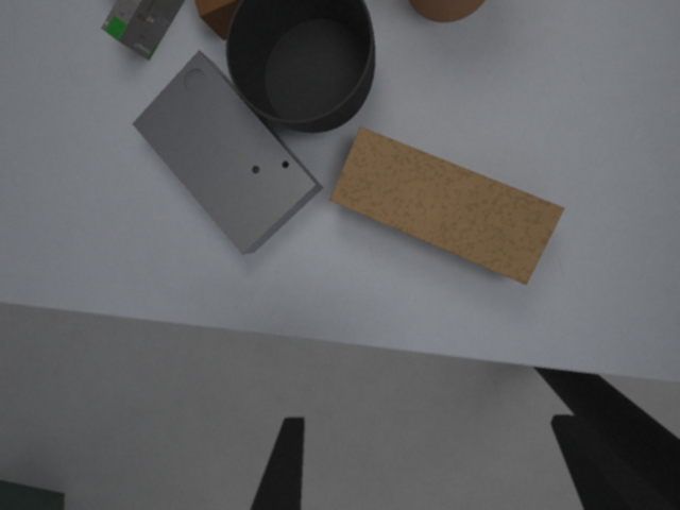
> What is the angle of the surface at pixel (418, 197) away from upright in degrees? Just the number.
90
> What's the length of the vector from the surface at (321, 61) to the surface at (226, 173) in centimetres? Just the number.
13
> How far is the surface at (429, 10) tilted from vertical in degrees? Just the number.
1
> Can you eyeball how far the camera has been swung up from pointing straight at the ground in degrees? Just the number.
11
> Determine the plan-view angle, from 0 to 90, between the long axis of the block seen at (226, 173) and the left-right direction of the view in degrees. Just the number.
48
